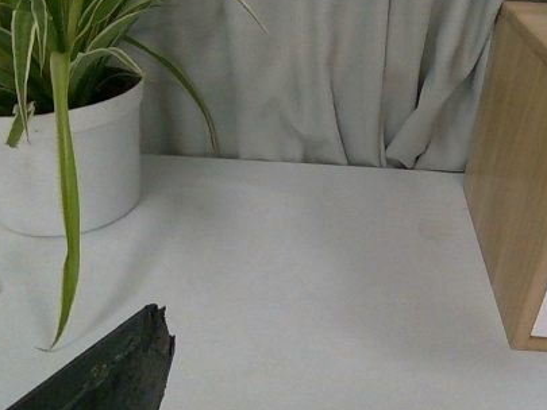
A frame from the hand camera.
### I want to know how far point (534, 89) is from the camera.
Point (534, 89) sits about 16.1 in away.

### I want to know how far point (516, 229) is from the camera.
Point (516, 229) sits about 16.7 in away.

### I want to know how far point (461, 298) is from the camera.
Point (461, 298) sits about 18.5 in away.

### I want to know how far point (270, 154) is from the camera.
Point (270, 154) sits about 27.4 in away.

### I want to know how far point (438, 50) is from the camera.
Point (438, 50) sits about 22.0 in away.

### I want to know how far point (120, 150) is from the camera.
Point (120, 150) sits about 21.2 in away.

